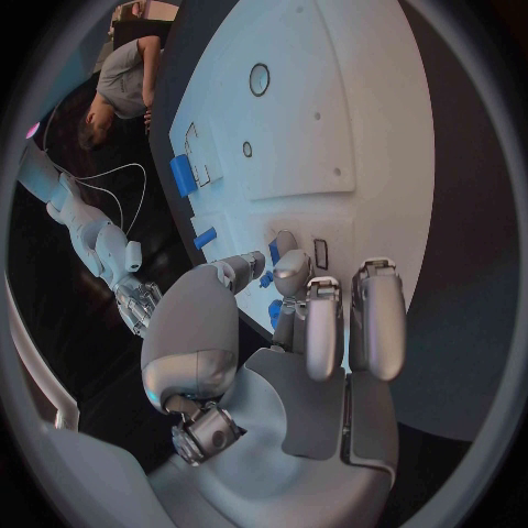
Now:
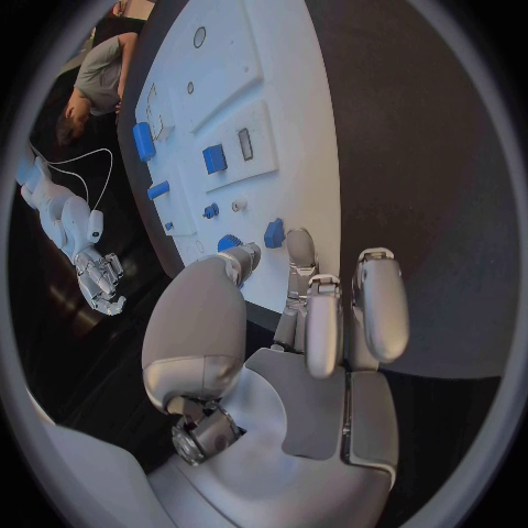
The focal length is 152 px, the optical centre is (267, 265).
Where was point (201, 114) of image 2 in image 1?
[264, 190]
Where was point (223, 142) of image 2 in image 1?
[293, 236]
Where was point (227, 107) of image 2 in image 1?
[300, 197]
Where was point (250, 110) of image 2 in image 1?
[334, 225]
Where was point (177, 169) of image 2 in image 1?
[226, 221]
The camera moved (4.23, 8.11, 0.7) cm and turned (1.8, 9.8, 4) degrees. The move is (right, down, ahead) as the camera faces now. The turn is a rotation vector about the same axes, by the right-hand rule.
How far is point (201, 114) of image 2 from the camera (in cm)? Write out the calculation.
In image 1: (264, 190)
Lens distortion: too large to triangulate
Depth by eye ≈ 12.3 cm
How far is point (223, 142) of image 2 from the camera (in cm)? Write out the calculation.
In image 1: (293, 236)
Lens distortion: too large to triangulate
Depth by eye ≈ 12.8 cm
